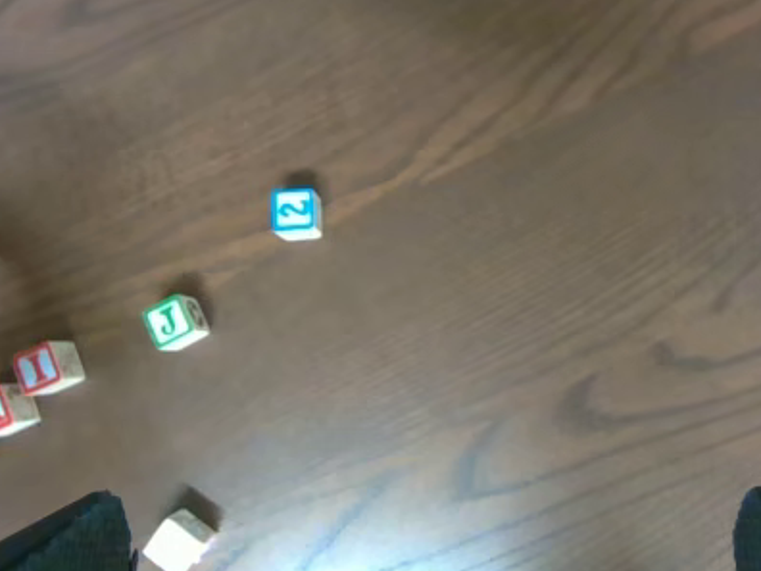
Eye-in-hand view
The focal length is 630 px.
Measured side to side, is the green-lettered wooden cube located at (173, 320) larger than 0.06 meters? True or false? False
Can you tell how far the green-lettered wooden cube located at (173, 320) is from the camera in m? Roughly 0.432 meters
